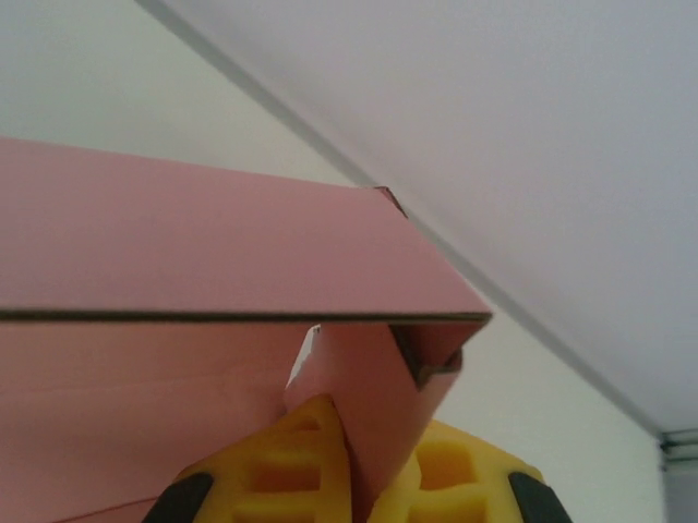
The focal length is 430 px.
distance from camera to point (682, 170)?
It's about 0.346 m away.
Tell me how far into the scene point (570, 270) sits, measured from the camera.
It's about 0.455 m away.
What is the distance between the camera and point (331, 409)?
Roughly 0.086 m from the viewpoint.
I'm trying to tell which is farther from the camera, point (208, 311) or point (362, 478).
The farther one is point (362, 478).
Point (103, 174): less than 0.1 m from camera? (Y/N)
Y
